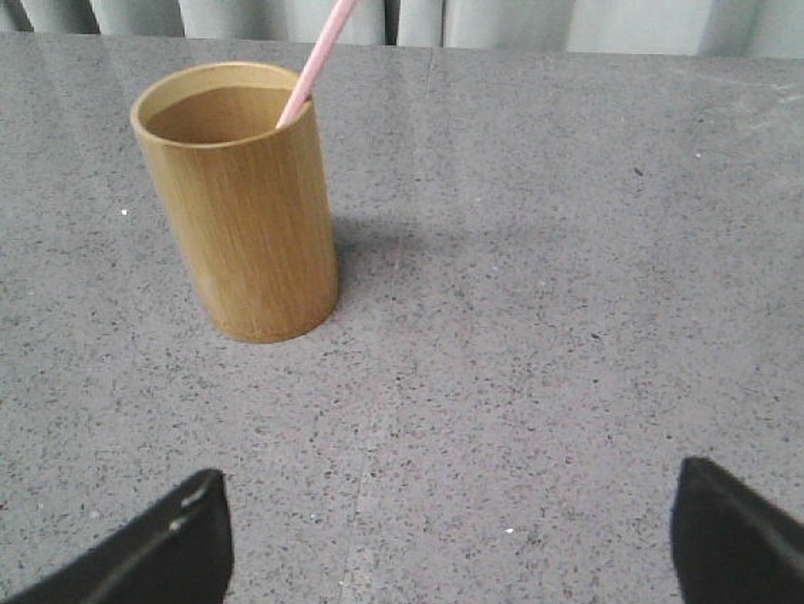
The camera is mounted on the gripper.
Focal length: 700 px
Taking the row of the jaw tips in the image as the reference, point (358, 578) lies below it.
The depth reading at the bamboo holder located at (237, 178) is 312 mm.
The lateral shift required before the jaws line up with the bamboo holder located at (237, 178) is 99 mm to the left.
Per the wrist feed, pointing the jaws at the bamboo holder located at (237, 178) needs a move up.
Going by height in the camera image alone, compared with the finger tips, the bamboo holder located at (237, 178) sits higher.
